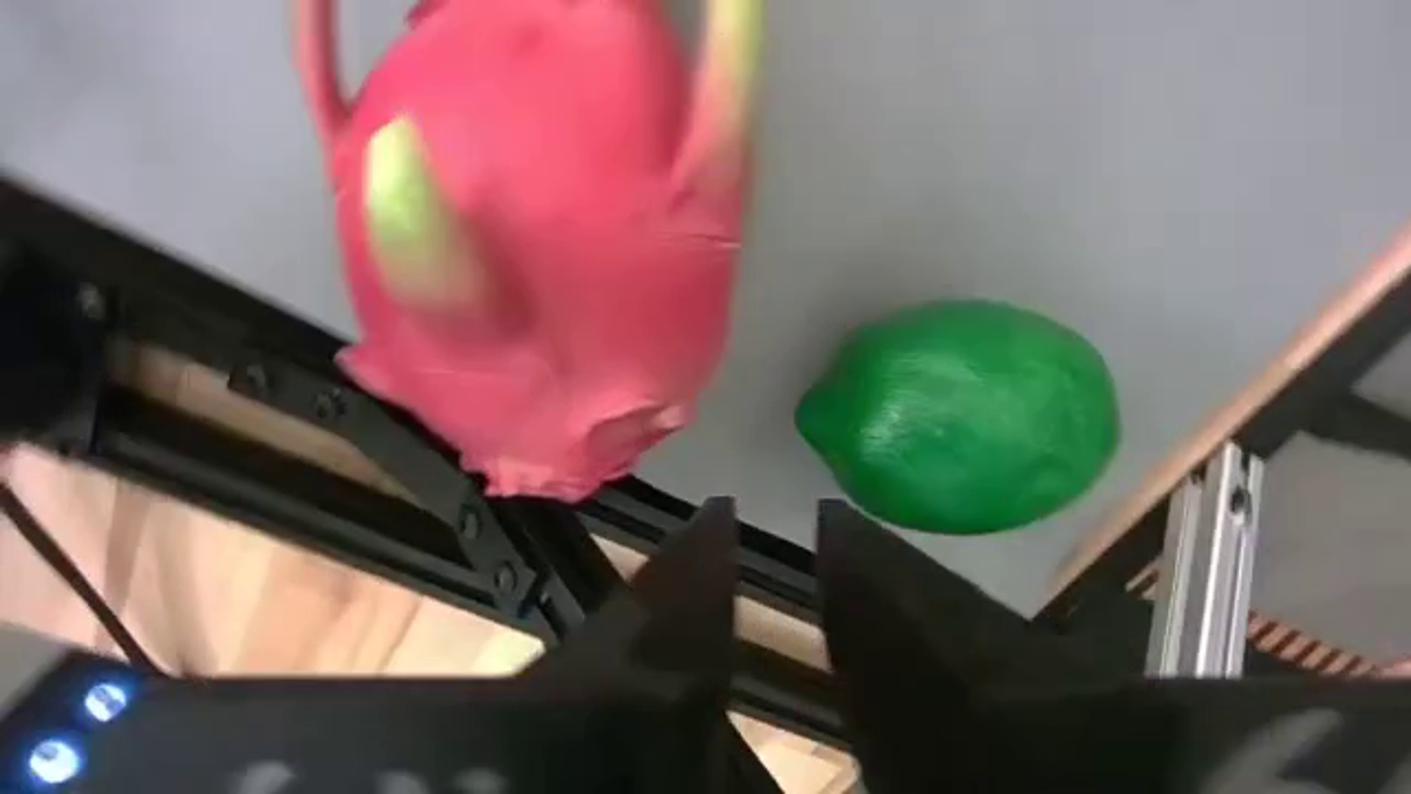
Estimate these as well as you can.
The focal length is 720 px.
With y growing downward, would a filter keeping objects whose y is smaller than the y of the pink dragon fruit at <541, 243> keep the green lime?
no
Which way could the pink dragon fruit at <541, 243> slide in the image and risk hitting the green lime, left or right?
right
After a horizontal flip of the picture, which one should I tell a viewer is the rightmost, the pink dragon fruit at <541, 243> or the green lime?
the pink dragon fruit
